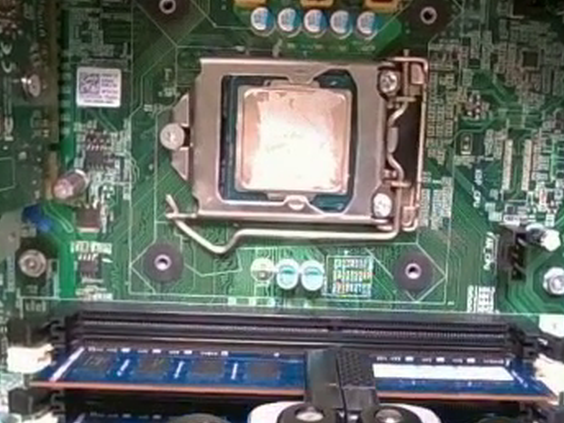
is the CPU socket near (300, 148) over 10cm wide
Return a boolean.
False
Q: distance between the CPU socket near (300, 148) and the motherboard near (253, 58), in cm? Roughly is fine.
I get 3cm.
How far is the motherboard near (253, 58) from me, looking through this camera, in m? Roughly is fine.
Around 0.18m.
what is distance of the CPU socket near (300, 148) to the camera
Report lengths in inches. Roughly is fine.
The camera is 7in from the CPU socket near (300, 148).
